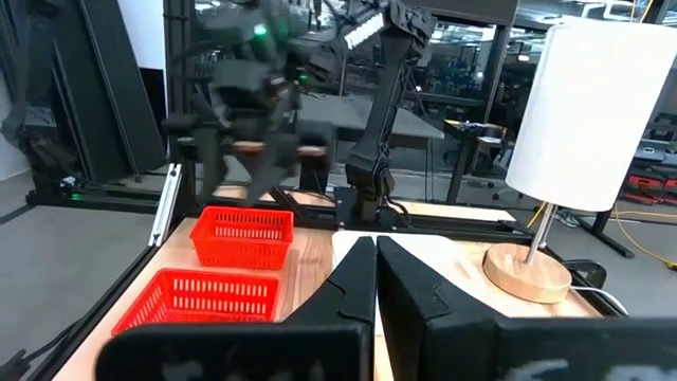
The actual distance between the spot at pixel (480, 304) and the spot at pixel (642, 102) is close to 0.559 m.
Between the spot at pixel (187, 262) and the spot at pixel (60, 193), the object deeper in the scene is the spot at pixel (60, 193).
In camera coordinates, the spot at pixel (480, 304) has a depth of 0.064 m.
Looking at the spot at pixel (642, 102) and the spot at pixel (66, 170), the camera sits closer to the spot at pixel (642, 102).
The range from the camera to the spot at pixel (603, 239) is 3.107 m.
